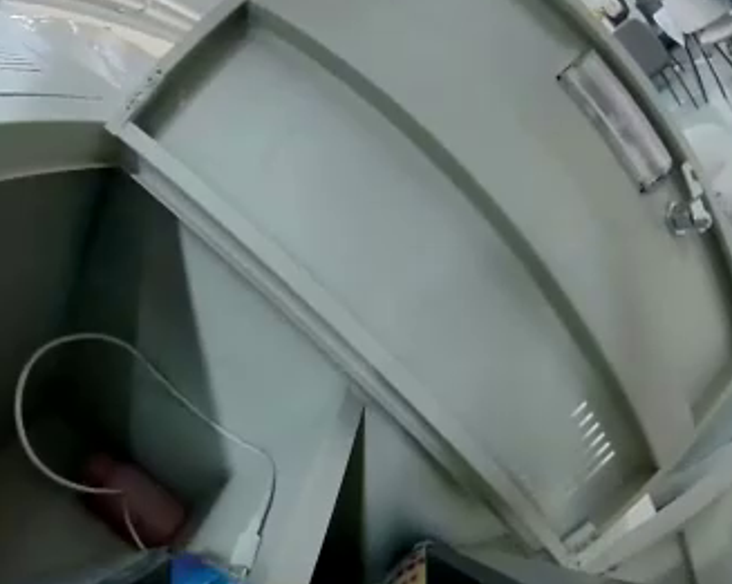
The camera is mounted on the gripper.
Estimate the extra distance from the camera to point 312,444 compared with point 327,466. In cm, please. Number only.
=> 2.6
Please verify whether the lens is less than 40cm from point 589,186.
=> yes
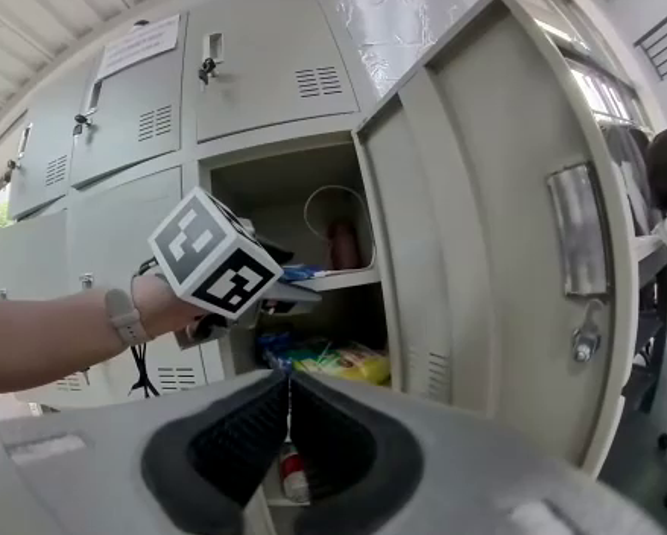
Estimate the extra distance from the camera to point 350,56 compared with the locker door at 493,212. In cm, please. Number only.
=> 13.2
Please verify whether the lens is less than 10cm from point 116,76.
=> no
